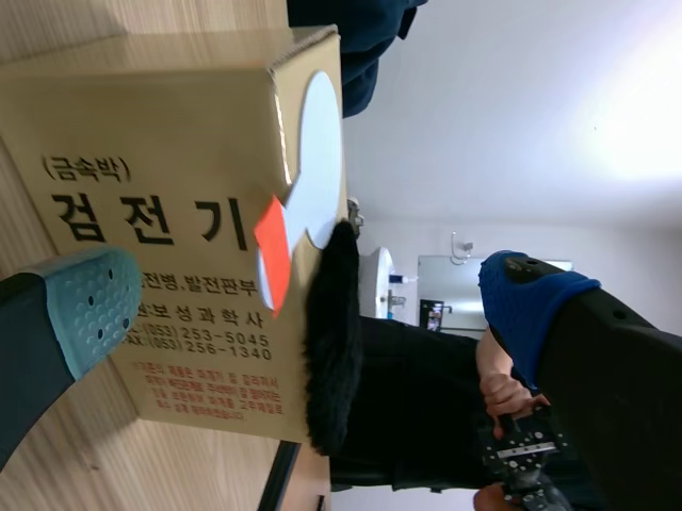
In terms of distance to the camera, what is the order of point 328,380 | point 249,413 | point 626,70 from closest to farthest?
point 328,380 < point 249,413 < point 626,70

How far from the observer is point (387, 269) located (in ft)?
7.567

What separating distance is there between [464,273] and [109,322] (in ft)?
8.379

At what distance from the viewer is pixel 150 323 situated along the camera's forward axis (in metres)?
0.176

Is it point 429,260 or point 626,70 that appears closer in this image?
point 626,70

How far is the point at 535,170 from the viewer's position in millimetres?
1761

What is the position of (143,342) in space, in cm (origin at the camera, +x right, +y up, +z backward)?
(-9.1, -4.0, -18.4)

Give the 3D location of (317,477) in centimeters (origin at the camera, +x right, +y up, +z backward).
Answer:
(-4.9, -35.4, -65.3)

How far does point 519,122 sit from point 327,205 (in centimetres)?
148.7

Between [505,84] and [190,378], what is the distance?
1.356 m

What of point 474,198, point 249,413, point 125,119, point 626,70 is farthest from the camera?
point 474,198

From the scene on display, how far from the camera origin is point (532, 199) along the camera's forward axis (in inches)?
79.65

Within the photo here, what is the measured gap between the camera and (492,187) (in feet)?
6.433

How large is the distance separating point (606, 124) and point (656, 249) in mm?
1156

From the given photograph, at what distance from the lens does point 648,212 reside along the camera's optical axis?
1.998 metres

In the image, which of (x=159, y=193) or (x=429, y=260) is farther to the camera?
(x=429, y=260)

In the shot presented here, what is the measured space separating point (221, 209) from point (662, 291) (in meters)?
2.626

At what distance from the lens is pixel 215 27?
0.291m

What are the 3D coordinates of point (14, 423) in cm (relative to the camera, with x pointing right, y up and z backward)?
(-5.9, -3.0, -7.3)

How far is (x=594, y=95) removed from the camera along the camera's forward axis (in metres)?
1.273

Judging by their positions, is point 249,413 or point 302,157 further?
point 249,413

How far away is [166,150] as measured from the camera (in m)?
0.130

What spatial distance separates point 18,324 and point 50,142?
3.56 inches
